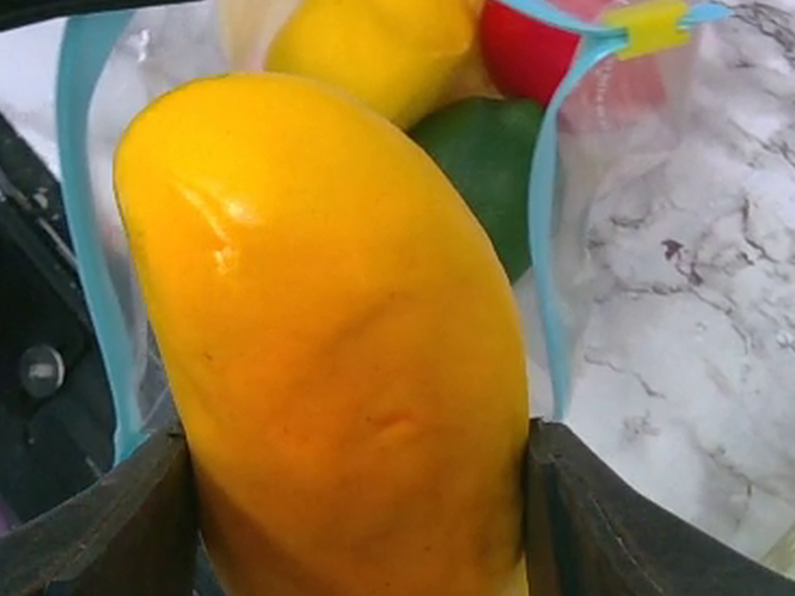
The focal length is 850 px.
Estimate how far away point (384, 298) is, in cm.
11.2
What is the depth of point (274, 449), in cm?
11.6
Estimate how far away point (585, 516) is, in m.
0.10
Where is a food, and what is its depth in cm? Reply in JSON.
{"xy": [328, 293], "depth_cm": 11.0}
